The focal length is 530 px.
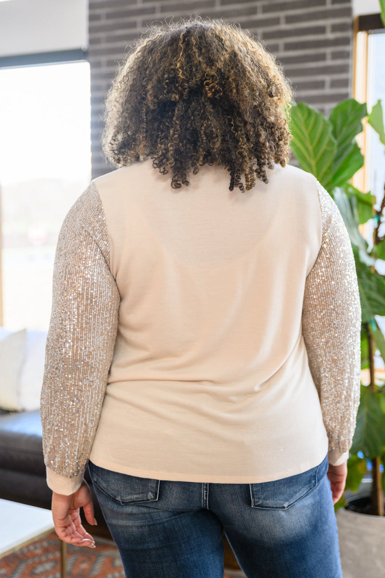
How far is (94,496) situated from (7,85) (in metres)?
3.11

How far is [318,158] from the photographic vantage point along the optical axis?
1.72m

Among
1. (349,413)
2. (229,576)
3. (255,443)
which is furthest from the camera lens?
(229,576)

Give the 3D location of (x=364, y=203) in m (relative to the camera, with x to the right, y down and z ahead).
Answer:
(0.64, -0.32, 1.96)

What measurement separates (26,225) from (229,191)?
358 centimetres

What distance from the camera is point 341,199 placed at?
171cm

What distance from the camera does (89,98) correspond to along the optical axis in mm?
3459

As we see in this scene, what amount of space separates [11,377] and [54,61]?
2191mm

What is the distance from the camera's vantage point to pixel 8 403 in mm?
2582

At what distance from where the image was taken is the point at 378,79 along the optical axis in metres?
2.88

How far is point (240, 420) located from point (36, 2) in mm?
3671

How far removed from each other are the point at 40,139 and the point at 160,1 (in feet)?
4.53

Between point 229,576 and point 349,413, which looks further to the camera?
point 229,576

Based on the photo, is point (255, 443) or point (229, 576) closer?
point (255, 443)

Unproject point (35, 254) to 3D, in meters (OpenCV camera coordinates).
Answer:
(-1.21, -0.27, 4.05)

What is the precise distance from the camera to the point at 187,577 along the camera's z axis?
2.59ft

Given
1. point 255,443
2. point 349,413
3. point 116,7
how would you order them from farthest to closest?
1. point 116,7
2. point 349,413
3. point 255,443

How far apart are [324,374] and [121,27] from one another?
3.00 meters

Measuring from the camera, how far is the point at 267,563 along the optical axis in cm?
79

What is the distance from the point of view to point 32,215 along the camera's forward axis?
13.3 feet

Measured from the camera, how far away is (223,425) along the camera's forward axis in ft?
2.47

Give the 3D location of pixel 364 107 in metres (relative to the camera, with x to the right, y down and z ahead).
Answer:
(0.56, -0.60, 1.73)

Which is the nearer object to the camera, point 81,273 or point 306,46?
point 81,273
